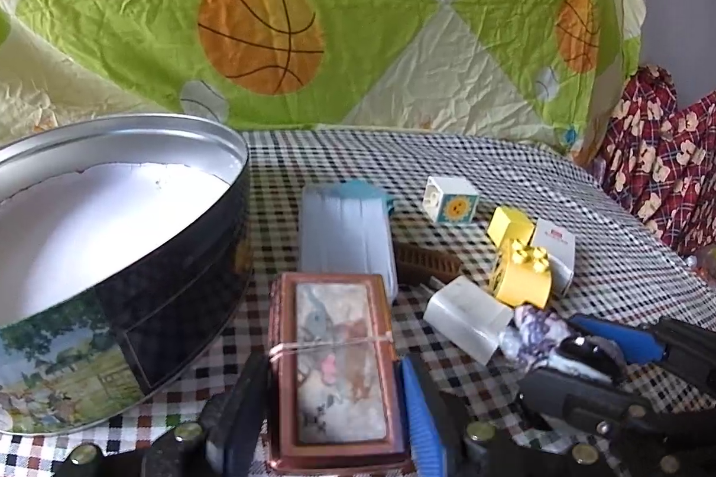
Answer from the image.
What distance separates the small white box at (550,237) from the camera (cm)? Approximately 26.5cm.
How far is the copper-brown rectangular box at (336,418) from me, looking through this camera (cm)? Approximately 10.2cm.
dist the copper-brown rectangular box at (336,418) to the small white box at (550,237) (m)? Approximately 0.255m.
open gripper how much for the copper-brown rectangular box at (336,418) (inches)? Approximately 1.5in.
